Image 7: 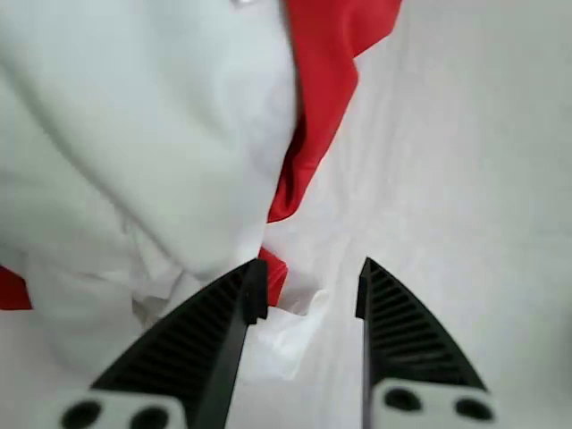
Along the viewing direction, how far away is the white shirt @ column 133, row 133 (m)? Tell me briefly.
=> Looks like 0.107 metres.
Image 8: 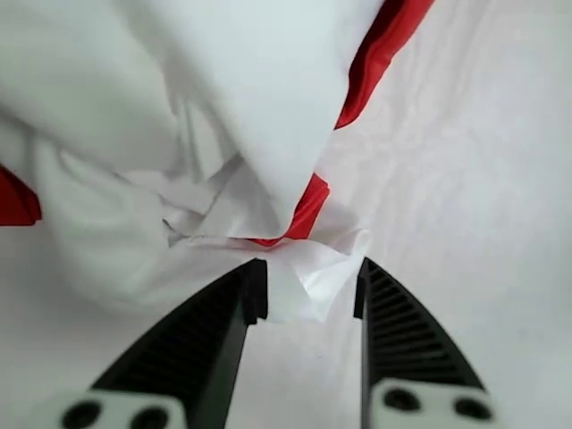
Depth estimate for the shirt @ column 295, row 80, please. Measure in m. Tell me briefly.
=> About 0.097 metres from the camera.
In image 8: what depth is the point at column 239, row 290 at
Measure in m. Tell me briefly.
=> I'd say 0.114 metres.
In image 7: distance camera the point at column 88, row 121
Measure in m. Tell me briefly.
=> It's 0.103 metres away.
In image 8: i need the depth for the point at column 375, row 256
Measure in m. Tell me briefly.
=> 0.180 metres.
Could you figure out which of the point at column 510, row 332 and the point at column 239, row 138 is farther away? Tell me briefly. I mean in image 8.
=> Looks like the point at column 510, row 332.
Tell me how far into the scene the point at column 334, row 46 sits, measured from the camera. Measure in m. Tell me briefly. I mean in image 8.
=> 0.103 metres, roughly.
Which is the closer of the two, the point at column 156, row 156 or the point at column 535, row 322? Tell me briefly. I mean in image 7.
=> the point at column 156, row 156
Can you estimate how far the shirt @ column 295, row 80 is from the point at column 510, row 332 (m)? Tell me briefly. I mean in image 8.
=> ~0.176 metres
